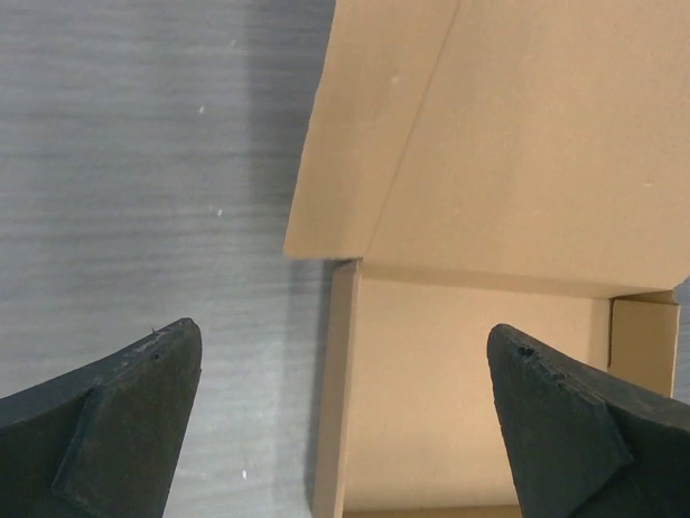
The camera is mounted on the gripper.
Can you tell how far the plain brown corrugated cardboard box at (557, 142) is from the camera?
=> The plain brown corrugated cardboard box at (557, 142) sits about 258 mm away.
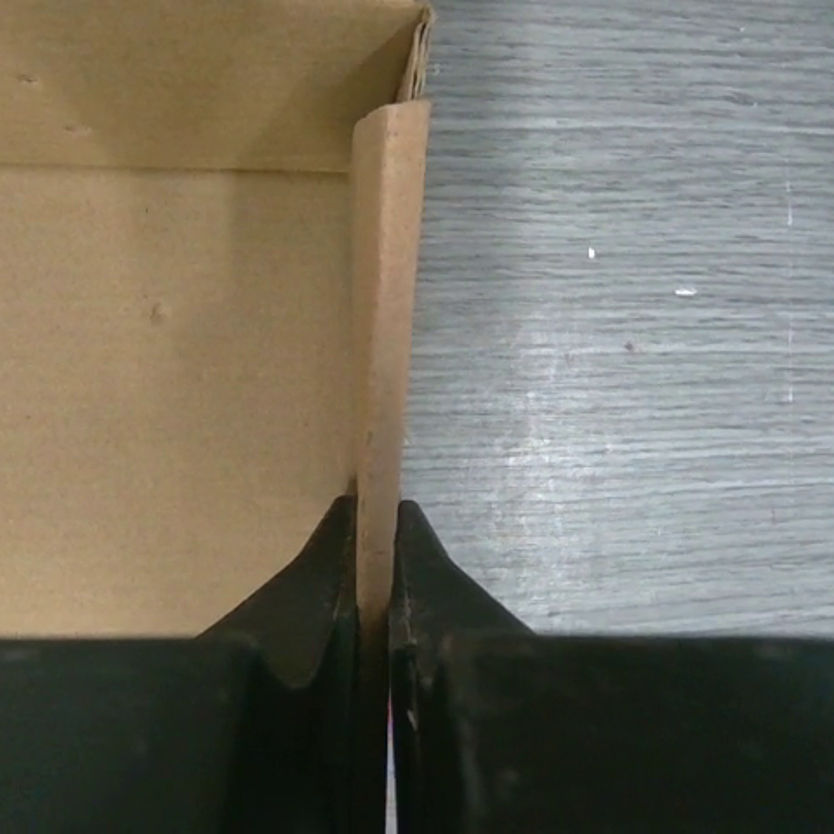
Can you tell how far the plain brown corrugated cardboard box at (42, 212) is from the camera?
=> The plain brown corrugated cardboard box at (42, 212) sits about 135 mm away.
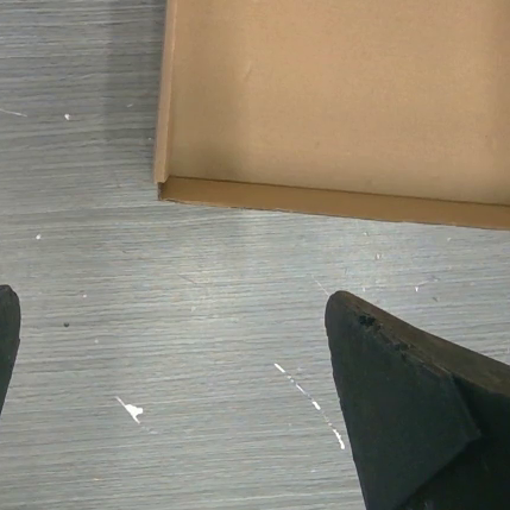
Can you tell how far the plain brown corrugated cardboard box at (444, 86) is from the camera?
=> The plain brown corrugated cardboard box at (444, 86) sits about 302 mm away.
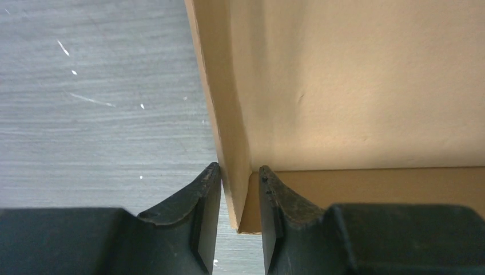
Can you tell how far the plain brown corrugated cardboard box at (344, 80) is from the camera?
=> The plain brown corrugated cardboard box at (344, 80) sits about 164 mm away.
